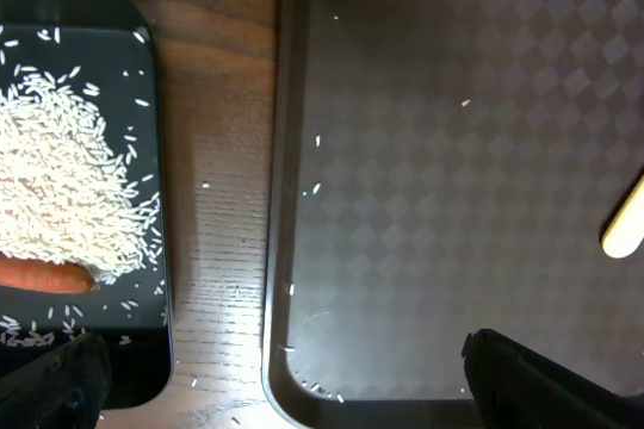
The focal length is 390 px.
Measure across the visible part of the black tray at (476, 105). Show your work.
Physical span ≈ 19.9 cm
Edges: (271, 213), (611, 213)
Span in pixels = 611 - 271 = 340 px
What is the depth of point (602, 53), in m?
0.20
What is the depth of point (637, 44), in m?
0.20
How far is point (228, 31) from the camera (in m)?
0.18
